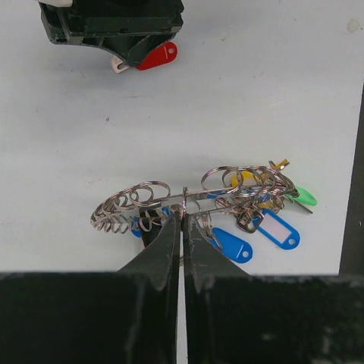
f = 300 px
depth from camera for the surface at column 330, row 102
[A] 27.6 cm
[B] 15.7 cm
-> [A]
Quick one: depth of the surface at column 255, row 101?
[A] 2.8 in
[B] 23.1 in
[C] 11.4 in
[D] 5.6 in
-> [C]
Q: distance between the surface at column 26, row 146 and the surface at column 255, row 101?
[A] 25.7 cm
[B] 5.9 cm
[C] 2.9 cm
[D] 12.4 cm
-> [A]
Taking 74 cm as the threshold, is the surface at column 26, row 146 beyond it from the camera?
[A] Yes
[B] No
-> [B]
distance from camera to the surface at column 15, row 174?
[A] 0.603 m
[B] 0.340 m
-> [B]
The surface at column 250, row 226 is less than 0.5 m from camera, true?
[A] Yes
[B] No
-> [A]
